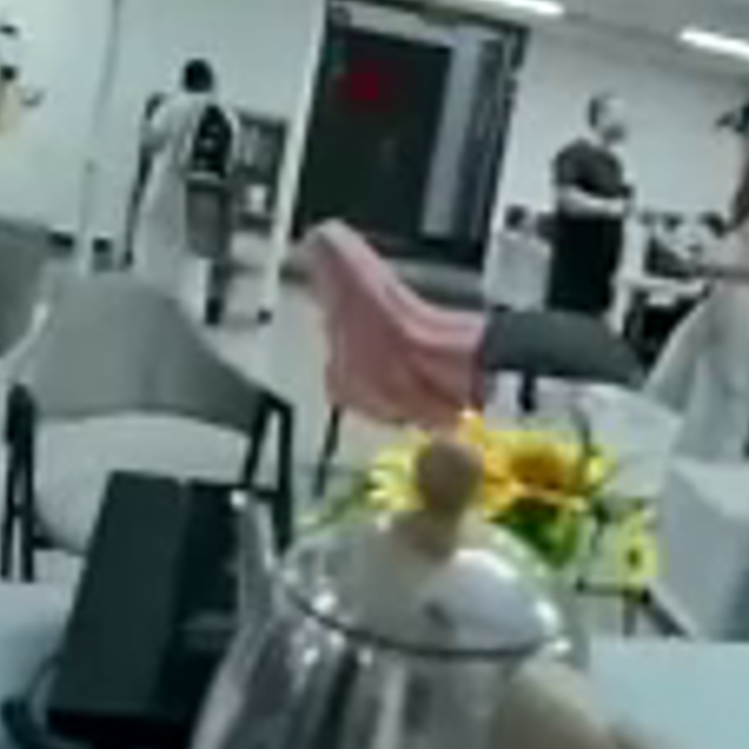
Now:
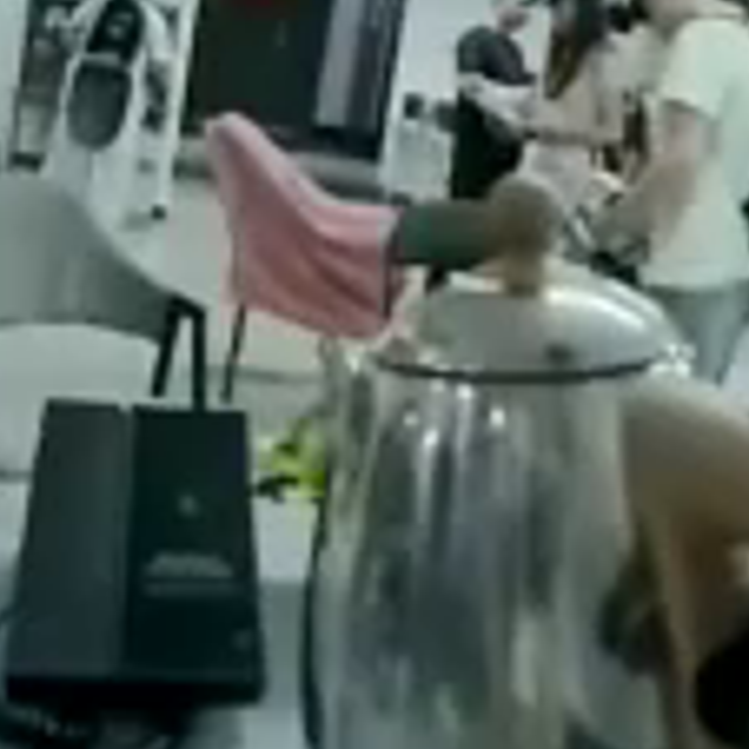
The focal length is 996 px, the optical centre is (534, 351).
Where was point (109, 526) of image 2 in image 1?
[159, 583]
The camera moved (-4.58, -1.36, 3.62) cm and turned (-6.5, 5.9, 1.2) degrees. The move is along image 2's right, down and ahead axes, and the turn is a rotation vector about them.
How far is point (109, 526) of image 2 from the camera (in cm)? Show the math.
In image 1: (159, 583)
Lens distortion: too large to triangulate
Depth by eye ~ 48.0 cm
